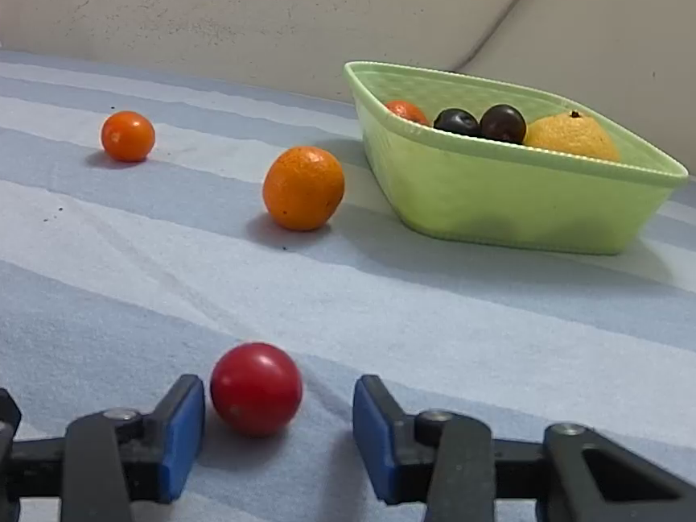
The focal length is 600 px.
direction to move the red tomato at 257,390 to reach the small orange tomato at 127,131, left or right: left
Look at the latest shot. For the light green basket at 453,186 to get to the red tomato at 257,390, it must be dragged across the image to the left.
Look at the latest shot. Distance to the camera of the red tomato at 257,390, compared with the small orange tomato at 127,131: closer.
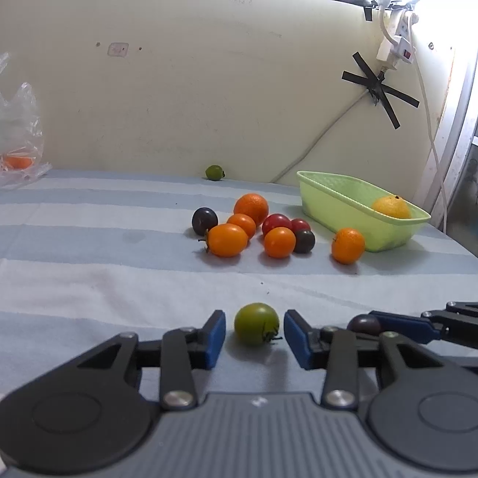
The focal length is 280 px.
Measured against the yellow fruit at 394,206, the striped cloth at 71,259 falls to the left in the image.
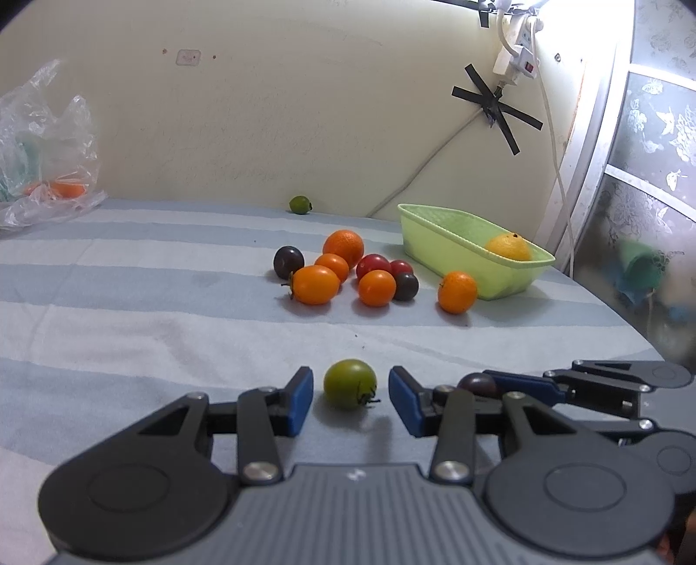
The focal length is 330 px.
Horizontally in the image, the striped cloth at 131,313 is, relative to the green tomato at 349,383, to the left.
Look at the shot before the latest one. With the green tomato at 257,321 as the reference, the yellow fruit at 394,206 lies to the right in the picture.
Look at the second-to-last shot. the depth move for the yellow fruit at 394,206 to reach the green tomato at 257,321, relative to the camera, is closer
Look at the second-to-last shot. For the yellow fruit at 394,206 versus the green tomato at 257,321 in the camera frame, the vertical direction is up.
